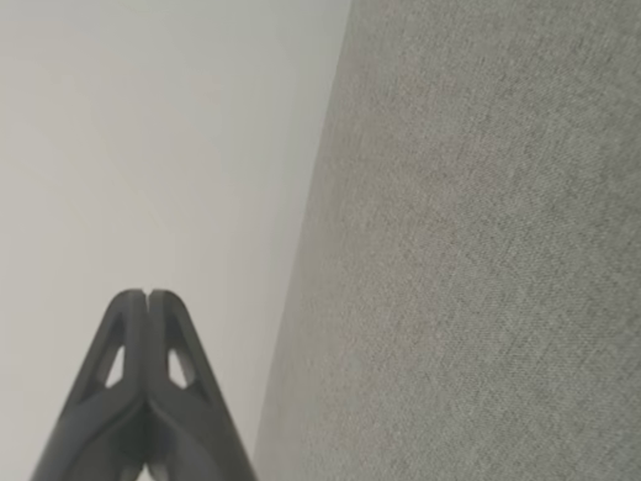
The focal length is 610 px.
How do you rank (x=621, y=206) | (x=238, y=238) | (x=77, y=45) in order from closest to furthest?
(x=621, y=206) → (x=77, y=45) → (x=238, y=238)

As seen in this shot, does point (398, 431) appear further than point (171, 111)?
No

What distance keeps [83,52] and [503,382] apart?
0.41 meters

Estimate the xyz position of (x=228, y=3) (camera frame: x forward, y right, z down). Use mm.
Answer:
(501, -74, -199)

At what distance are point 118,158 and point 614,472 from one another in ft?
1.46

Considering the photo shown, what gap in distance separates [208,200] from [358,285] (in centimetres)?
27.6

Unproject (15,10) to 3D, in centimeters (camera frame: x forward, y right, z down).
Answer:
(43.9, -24.1, -18.7)

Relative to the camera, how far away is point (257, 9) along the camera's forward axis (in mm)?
512

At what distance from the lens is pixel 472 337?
0.24m

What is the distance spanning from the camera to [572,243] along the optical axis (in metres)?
0.19

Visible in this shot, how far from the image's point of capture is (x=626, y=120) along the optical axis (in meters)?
0.17

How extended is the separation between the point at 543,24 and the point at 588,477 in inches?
5.06

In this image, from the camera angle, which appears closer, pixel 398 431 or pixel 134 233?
pixel 398 431

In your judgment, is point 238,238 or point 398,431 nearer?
point 398,431

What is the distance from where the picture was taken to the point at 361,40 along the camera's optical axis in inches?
13.49

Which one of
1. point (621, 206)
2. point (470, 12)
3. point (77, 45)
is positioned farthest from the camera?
point (77, 45)

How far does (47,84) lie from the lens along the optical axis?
0.47 meters

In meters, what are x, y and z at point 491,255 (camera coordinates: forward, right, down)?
(0.226, 0.054, 0.005)

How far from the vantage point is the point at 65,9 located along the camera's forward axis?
0.45 metres

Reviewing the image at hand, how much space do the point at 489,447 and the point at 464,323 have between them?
0.135ft

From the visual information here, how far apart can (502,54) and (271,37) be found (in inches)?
13.44

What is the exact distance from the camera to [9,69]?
45.7cm

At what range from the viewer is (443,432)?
0.26m
